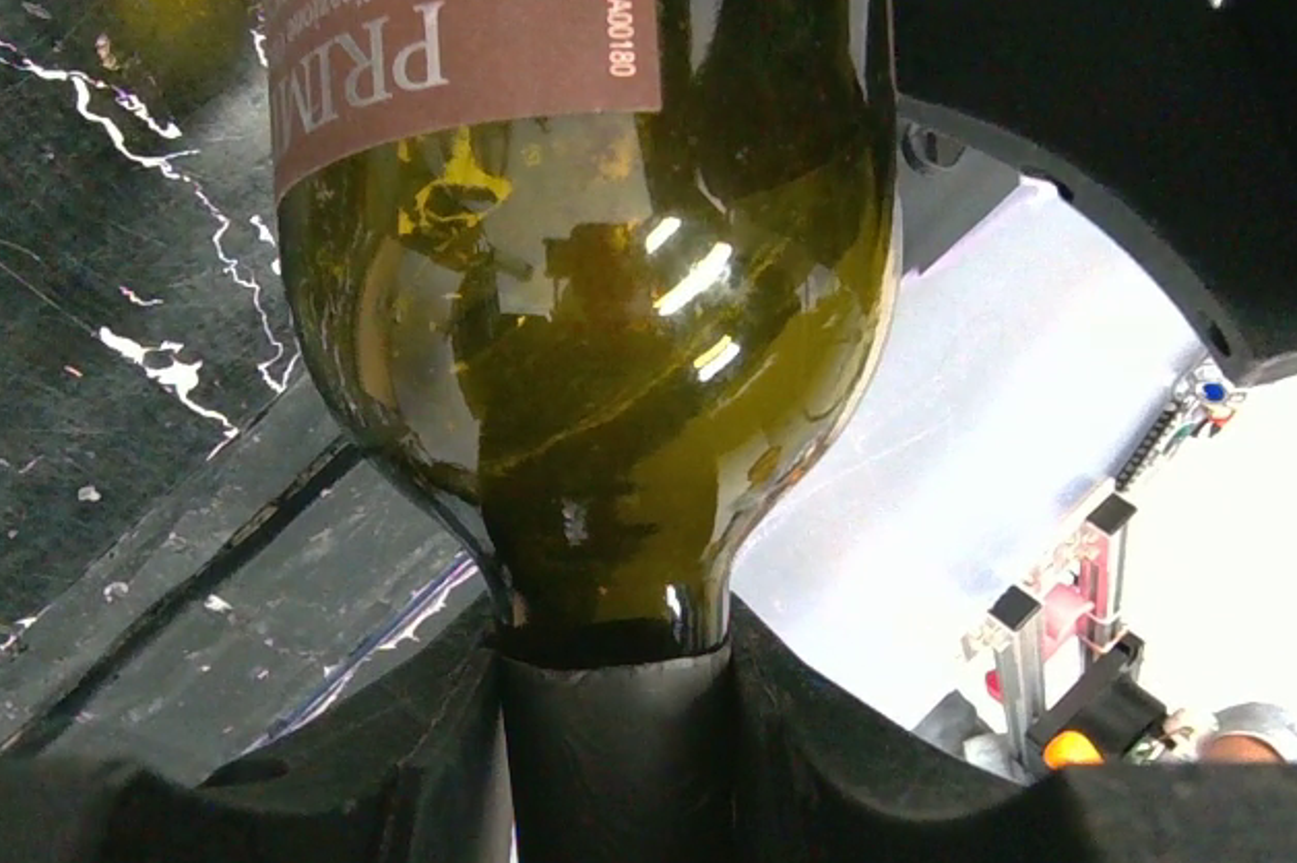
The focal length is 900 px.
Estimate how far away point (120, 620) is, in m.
0.259
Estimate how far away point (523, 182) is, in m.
0.080
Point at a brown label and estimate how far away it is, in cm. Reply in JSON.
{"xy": [397, 58], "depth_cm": 8.0}
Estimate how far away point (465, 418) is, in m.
0.090
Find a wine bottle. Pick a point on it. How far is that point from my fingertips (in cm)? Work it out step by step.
Where the fingertips would meet: pixel (614, 596), depth ~ 14.9 cm
Wine bottle: pixel (587, 160), depth ~ 8.0 cm
Forward = object depth - fingertip depth = 8.0 - 14.9 = -6.9 cm
Right of the fingertips ~ -0.1 cm
Down from the fingertips ~ -4.7 cm
Distance = sqrt(forward**2 + right**2 + down**2) = sqrt((-6.9)**2 + (-0.1)**2 + (-4.7)**2) = 8.3 cm
